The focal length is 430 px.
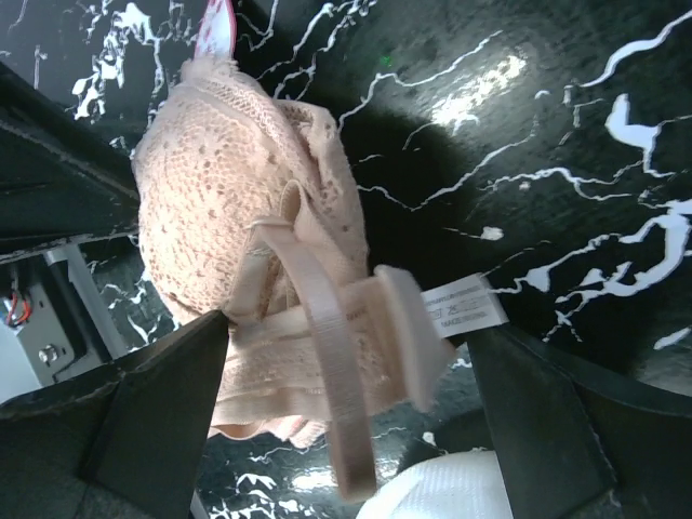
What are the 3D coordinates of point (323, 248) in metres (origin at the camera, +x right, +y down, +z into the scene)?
(-0.007, -0.004, 0.117)

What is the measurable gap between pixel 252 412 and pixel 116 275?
191 millimetres

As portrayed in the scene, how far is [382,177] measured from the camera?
0.518 ft

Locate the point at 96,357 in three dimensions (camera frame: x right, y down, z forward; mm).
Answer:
(-192, 71, 317)

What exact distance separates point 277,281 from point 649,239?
107 mm

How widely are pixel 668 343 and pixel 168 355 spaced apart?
0.139 metres

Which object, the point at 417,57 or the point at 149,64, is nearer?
the point at 417,57

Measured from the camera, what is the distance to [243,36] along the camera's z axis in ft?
0.575

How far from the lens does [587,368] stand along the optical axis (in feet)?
0.299

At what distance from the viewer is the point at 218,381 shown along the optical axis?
13.7 cm

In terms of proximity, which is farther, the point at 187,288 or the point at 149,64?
the point at 149,64

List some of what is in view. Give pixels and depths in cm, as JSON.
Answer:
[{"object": "white sewn-in label", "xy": [465, 303], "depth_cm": 12.7}]

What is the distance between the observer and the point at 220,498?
10.87 inches

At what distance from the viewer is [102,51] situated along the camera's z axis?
22.7cm

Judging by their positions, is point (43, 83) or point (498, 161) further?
point (43, 83)

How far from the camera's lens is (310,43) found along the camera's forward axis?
160 mm

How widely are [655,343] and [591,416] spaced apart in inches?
2.78

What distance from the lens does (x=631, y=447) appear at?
0.063m
